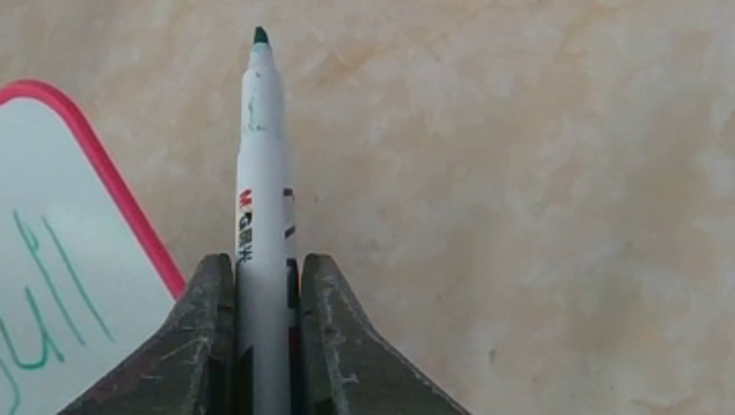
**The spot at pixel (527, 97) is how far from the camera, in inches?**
18.9

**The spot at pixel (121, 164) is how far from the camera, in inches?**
26.6

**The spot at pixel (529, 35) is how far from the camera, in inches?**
19.3

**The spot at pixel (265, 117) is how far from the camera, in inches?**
6.3

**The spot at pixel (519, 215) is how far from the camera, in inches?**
18.0

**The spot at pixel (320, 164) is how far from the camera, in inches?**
21.6

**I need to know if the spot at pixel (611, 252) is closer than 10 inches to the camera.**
no

